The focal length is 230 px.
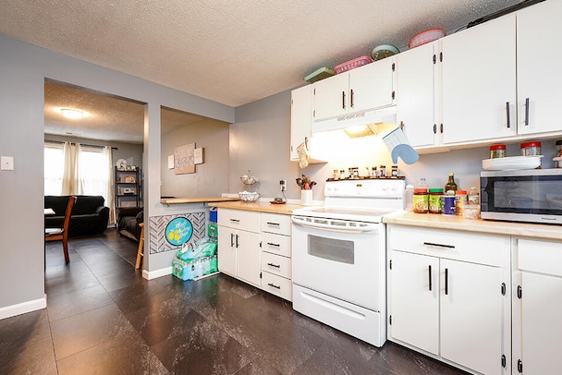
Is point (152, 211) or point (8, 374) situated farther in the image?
point (152, 211)

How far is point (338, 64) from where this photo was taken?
2.43 m

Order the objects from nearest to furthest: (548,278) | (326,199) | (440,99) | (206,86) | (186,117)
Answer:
(548,278), (440,99), (326,199), (206,86), (186,117)

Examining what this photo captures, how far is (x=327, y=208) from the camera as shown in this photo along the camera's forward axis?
2.32m

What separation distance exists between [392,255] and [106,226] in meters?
6.38

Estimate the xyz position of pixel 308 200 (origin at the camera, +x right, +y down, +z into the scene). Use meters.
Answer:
(0.31, 0.16, 2.71)

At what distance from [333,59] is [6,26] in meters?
2.79

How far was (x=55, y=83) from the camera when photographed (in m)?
2.25

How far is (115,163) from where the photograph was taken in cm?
646

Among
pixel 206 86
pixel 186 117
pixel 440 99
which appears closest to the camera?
pixel 440 99

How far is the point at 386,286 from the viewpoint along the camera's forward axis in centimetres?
165

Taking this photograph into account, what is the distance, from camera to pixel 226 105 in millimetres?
3683

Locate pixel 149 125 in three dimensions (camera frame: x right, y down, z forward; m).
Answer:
(-1.62, -0.77, 2.80)

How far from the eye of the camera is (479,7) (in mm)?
1700

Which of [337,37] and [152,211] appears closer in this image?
[337,37]

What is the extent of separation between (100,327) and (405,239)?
239 cm

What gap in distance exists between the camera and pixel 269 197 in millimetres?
3309

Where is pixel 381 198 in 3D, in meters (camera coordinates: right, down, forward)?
(0.90, 0.10, 2.12)

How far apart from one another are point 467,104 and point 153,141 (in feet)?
10.1

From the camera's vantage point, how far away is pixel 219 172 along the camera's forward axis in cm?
415

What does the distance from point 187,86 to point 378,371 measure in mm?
3415

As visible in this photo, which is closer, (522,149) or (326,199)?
(522,149)

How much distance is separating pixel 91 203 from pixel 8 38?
4557 mm
